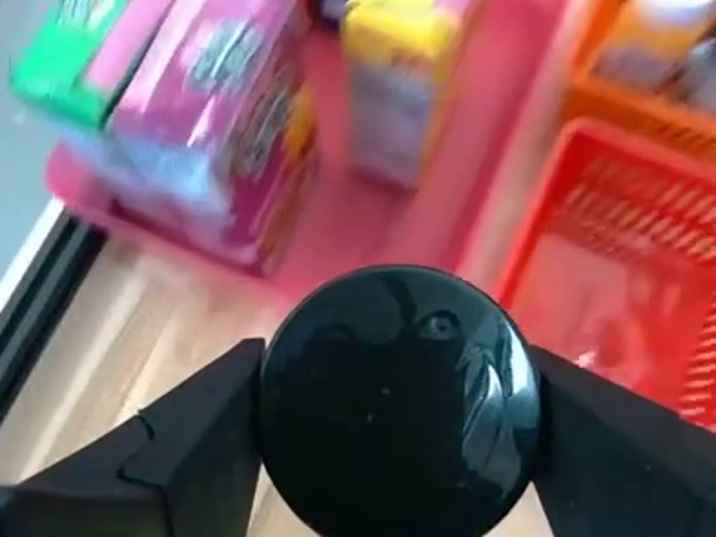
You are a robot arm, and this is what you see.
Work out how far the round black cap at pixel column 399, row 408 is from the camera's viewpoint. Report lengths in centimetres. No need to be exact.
About 9 centimetres
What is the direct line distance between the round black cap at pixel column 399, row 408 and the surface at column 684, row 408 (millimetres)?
About 236 millimetres
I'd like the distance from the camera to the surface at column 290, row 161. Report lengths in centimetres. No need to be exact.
About 27 centimetres
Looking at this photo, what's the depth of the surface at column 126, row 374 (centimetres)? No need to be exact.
About 30 centimetres
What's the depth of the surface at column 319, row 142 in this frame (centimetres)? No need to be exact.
About 31 centimetres
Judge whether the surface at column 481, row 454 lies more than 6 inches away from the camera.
No
